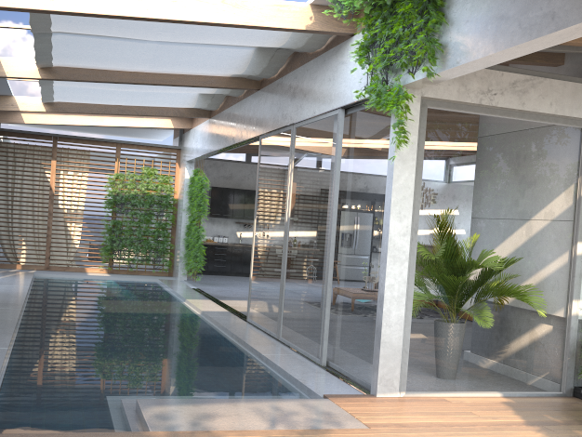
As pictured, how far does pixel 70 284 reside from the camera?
16.8 metres

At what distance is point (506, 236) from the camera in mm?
7497

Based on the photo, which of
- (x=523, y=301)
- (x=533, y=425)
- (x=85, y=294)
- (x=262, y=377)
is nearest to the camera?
(x=533, y=425)

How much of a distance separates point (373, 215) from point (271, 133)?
4022 millimetres

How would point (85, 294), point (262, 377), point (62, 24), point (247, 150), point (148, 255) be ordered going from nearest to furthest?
point (262, 377), point (62, 24), point (85, 294), point (148, 255), point (247, 150)

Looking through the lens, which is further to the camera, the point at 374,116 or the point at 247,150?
the point at 247,150

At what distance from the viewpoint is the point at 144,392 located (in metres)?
7.17

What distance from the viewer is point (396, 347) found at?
7.16 m

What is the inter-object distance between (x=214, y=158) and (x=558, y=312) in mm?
15348

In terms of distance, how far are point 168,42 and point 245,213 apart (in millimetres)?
11924

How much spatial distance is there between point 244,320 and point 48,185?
8926mm

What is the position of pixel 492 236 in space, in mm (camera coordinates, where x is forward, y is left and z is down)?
(7461, -1848, 165)

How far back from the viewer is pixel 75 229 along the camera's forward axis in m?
20.2

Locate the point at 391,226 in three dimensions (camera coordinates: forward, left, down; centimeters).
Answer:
(713, -88, 7)

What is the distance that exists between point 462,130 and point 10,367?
4.75 metres

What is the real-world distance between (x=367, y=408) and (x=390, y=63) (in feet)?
9.55

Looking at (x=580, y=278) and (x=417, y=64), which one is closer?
(x=417, y=64)

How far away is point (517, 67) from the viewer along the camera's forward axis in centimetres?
750

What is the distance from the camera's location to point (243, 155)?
880 inches

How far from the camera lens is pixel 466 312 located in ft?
24.3

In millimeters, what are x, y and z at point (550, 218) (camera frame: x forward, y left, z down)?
(7624, -2450, -7)

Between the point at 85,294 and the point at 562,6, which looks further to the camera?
the point at 85,294

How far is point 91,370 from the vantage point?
8031 mm
